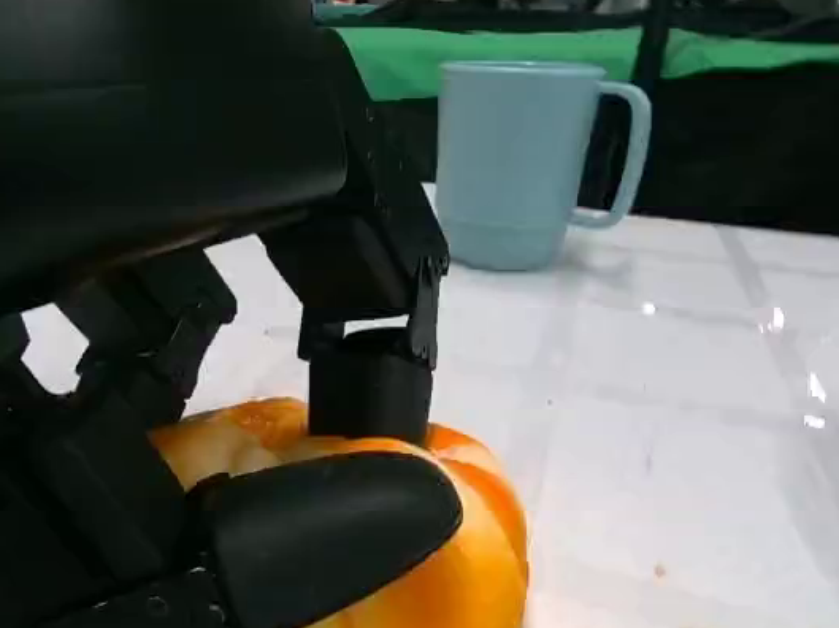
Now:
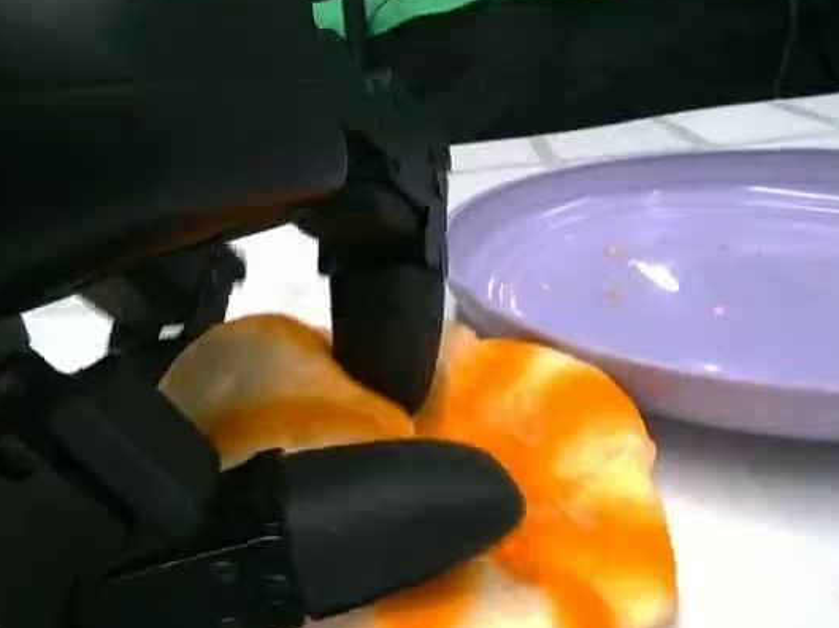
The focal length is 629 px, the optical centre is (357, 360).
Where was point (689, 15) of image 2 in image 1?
out of view
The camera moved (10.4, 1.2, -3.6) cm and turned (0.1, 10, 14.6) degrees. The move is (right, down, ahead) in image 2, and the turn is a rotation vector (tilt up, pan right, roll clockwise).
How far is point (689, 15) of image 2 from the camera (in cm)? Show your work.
Match in image 1: out of view, so can't triangulate
Depth by eye: about 63.5 cm
